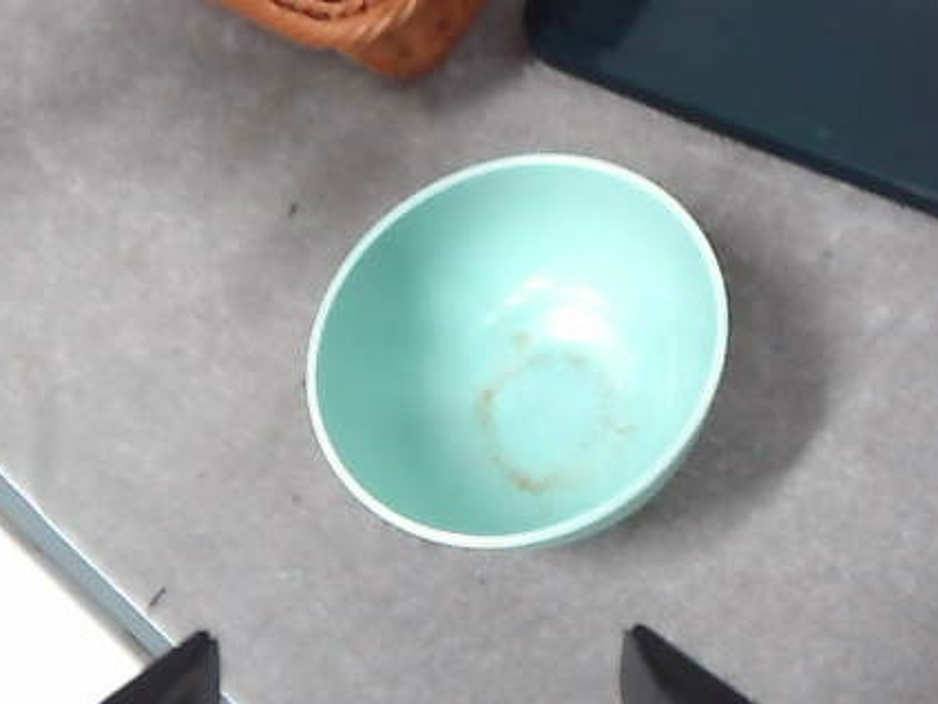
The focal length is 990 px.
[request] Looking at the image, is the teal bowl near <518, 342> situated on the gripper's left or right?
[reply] right
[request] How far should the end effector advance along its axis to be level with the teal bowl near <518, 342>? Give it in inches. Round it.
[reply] 9
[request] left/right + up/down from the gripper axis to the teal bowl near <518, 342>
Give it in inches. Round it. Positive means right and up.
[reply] [1, -1]
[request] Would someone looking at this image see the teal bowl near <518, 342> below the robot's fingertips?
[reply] no
